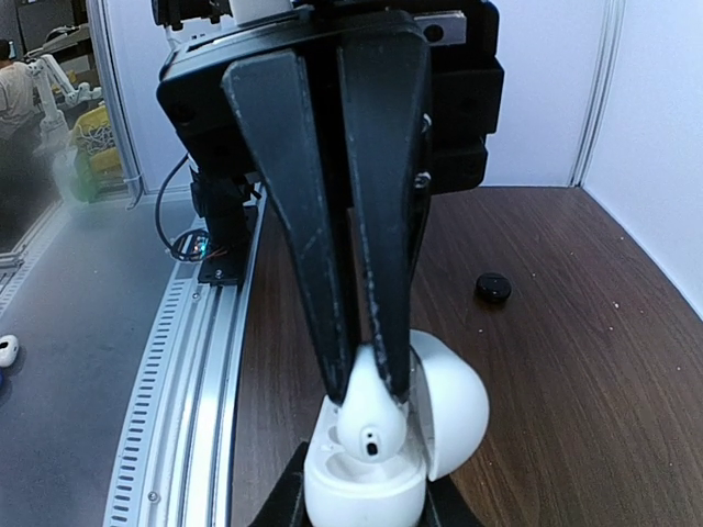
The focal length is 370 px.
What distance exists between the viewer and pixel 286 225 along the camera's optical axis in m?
0.069

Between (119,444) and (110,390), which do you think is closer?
(119,444)

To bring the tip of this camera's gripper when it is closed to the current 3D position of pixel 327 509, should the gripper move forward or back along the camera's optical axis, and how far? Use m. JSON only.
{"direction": "back", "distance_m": 0.032}

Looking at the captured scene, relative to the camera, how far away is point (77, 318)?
438 millimetres

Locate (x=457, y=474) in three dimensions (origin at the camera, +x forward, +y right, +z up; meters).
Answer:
(0.302, 0.094, -0.200)

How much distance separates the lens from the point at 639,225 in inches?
23.79

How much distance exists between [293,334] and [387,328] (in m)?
0.392

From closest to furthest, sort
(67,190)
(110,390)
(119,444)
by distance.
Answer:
(119,444)
(110,390)
(67,190)

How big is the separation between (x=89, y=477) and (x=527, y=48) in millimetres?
960

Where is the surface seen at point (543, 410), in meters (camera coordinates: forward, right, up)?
(0.347, 0.202, -0.161)

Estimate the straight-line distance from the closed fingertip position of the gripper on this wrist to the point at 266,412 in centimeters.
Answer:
30.0

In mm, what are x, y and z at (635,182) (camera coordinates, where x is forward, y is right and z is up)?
(607, 573, 161)

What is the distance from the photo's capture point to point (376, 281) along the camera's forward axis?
6.6 centimetres

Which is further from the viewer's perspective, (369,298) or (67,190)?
(67,190)

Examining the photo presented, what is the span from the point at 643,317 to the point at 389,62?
57.6cm

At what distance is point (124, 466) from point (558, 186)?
995 millimetres

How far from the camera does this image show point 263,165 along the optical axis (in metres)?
0.070

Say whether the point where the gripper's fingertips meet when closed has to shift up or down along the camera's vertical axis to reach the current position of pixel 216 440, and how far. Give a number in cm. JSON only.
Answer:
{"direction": "down", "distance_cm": 12.6}

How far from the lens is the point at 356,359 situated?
0.069 metres

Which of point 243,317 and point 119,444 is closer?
point 119,444

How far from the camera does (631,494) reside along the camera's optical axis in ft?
0.836

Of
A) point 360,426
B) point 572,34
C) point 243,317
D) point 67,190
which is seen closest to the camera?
point 360,426

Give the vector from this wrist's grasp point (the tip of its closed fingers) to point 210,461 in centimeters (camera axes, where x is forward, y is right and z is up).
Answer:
(21.6, -14.4, -14.1)

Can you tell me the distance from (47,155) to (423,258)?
50.25 inches

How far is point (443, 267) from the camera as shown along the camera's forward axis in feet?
1.754

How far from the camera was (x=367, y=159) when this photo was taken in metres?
0.068

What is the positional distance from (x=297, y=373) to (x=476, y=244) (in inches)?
13.67
